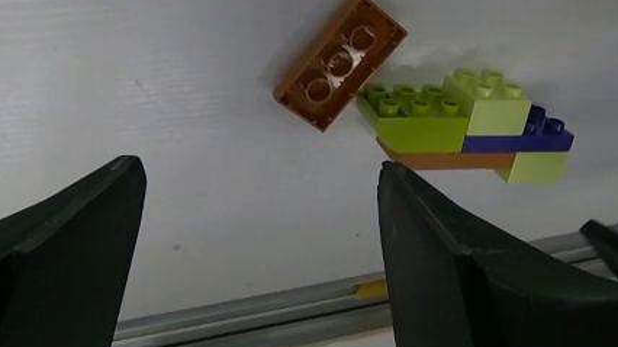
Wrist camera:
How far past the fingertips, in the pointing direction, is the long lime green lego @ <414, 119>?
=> approximately 84 millimetres
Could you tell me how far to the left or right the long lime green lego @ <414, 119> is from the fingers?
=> right 70 millimetres
